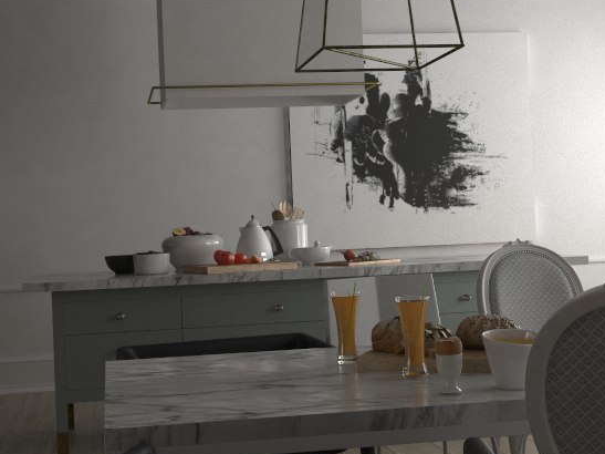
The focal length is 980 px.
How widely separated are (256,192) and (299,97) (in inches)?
49.9

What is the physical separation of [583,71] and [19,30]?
3535mm

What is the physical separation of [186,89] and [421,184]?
7.34ft

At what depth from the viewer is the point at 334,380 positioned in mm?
2045

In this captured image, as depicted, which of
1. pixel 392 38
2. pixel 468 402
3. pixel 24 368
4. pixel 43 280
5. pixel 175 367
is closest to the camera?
pixel 468 402

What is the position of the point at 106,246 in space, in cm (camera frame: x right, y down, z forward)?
(-116, 11, 577)

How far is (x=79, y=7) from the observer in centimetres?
574

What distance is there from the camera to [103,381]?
12.9 feet

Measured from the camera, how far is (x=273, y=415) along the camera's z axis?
169 centimetres

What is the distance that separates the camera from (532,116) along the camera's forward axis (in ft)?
20.7

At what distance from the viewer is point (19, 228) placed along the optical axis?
5.67 meters

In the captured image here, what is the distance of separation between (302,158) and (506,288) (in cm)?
294

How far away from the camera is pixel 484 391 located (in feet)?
6.08

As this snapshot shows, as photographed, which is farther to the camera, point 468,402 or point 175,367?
point 175,367

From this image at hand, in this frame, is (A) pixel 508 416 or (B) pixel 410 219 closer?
(A) pixel 508 416

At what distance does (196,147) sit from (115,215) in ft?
2.06

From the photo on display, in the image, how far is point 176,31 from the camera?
4.27 meters

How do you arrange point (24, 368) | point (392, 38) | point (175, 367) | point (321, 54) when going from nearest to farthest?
1. point (175, 367)
2. point (321, 54)
3. point (24, 368)
4. point (392, 38)

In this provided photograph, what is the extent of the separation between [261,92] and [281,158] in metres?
1.64

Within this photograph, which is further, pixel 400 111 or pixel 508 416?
pixel 400 111

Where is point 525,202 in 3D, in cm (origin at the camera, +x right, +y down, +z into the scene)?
(140, -16, 624)

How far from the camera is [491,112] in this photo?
6.20 metres

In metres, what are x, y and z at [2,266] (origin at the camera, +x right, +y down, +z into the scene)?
(-1.75, 0.23, 5.65)
